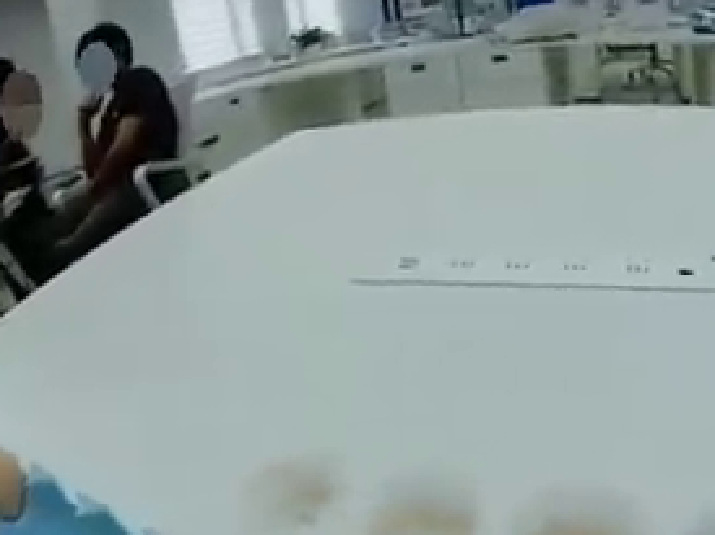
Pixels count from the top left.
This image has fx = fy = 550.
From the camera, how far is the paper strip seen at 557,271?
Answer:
355 mm
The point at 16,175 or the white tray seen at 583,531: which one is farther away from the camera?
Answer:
The point at 16,175
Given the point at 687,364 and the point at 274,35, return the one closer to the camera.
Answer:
The point at 687,364
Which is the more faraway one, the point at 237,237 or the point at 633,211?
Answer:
The point at 237,237
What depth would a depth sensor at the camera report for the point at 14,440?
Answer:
325 mm
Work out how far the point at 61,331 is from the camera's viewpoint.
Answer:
479 mm
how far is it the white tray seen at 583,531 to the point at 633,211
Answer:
337 mm
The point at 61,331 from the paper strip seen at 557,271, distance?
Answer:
448 mm
